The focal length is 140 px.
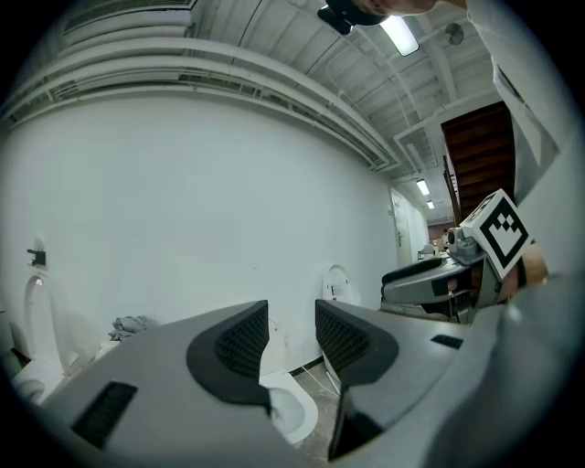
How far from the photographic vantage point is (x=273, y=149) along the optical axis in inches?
45.04

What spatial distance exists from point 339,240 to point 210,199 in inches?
48.02

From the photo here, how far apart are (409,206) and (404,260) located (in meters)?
1.863

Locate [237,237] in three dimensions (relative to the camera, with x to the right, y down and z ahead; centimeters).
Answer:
(-36.0, 2.7, 88.9)

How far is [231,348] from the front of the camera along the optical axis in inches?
2.55

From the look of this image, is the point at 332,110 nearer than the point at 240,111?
No

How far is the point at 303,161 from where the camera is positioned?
1.311 m

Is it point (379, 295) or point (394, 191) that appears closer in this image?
point (379, 295)

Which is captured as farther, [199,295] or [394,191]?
[394,191]

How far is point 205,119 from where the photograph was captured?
844mm

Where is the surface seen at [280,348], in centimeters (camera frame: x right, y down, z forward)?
(-6.3, 67.3, 66.5)

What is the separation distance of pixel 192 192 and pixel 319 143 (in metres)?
1.487

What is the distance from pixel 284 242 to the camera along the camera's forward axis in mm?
1067

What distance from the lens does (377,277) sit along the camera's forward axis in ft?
5.677

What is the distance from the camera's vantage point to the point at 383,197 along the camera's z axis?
2.212 meters

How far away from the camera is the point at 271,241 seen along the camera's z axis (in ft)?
3.314

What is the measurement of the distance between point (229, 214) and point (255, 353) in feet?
2.994
